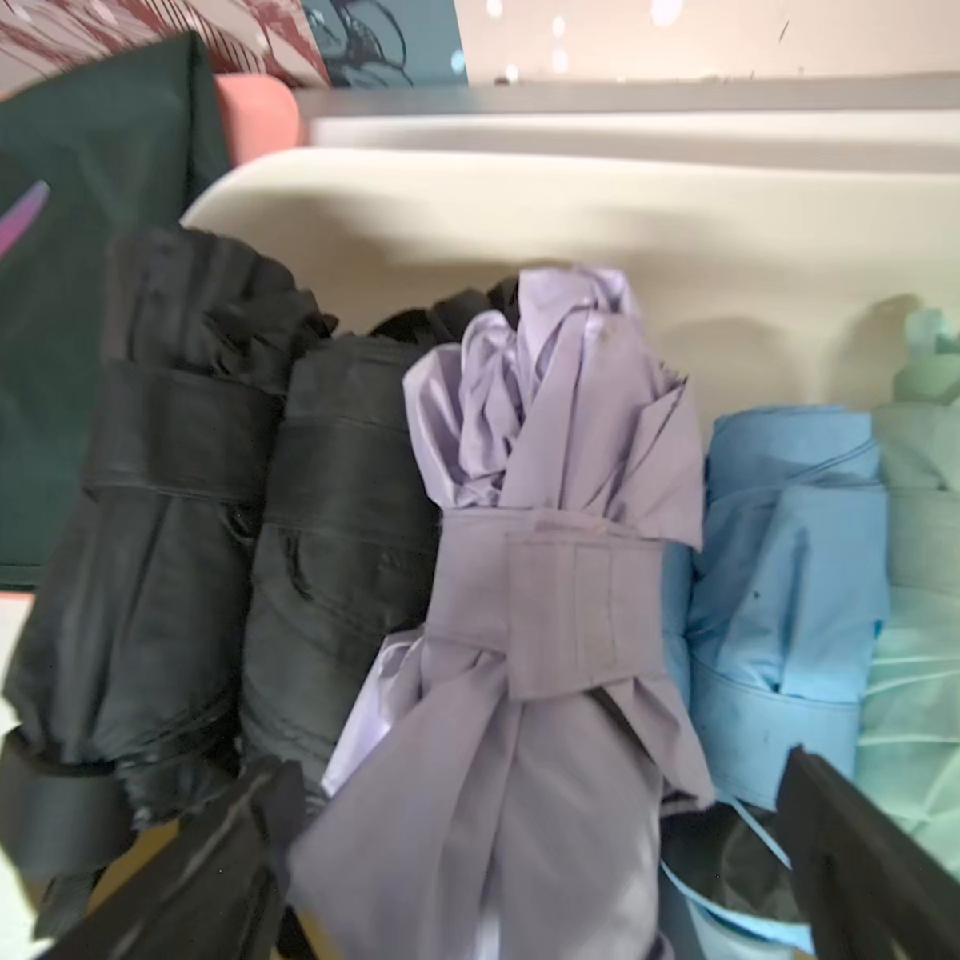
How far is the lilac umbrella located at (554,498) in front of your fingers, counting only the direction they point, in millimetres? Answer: about 49mm
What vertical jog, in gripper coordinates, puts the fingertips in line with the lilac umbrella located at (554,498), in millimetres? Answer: up: 26mm
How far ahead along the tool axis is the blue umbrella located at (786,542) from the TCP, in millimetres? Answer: about 65mm
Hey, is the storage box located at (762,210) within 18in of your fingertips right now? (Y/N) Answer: Y
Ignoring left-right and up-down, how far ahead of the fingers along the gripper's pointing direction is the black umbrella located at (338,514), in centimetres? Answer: about 6.7cm
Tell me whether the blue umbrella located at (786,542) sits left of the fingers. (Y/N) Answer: N
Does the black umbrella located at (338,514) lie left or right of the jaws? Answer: left
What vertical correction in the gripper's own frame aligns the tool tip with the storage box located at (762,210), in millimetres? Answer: up: 81mm
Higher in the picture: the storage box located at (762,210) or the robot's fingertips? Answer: the storage box located at (762,210)
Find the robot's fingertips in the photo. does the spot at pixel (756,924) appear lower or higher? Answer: lower
